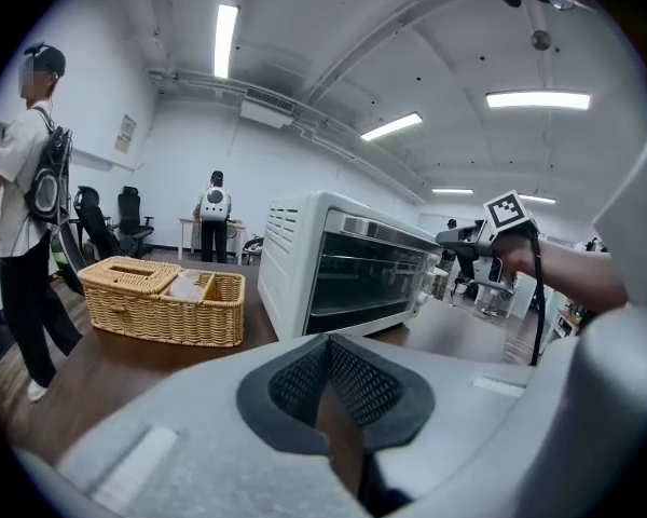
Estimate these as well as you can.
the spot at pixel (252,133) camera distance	9 ft.
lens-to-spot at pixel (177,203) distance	8 ft.
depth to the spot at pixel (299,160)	11 ft.
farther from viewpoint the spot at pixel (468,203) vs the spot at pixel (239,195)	The spot at pixel (468,203).
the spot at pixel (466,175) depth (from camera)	12 ft.
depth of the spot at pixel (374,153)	12 ft.
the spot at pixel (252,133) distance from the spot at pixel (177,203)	7 ft.
